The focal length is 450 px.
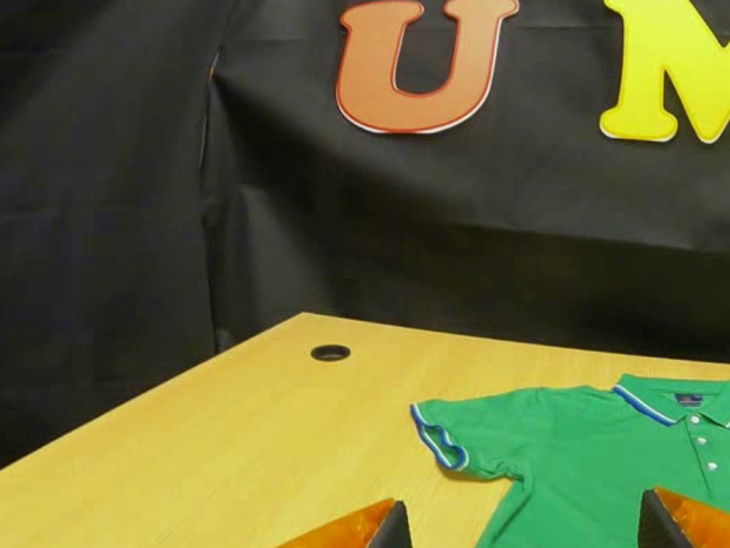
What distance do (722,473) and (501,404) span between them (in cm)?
22.8

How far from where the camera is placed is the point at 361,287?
76.0 cm

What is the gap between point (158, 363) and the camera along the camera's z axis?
858mm

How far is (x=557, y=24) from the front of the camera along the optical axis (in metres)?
0.531

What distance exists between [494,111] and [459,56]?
12.7 cm

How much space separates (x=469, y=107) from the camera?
2.015 feet

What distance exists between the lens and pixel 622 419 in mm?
350

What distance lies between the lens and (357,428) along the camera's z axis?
0.397 meters

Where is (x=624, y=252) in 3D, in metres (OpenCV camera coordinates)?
(0.349, -0.037, 0.527)

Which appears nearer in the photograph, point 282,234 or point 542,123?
point 542,123

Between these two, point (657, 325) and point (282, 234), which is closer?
point (657, 325)

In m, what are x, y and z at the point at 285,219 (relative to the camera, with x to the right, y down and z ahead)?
(-0.152, -0.113, 0.817)

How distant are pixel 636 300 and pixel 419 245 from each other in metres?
0.344

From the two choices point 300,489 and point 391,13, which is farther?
point 391,13

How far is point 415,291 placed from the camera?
0.712 m

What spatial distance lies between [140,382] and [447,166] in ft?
2.531

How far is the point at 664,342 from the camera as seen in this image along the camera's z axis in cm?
52.6
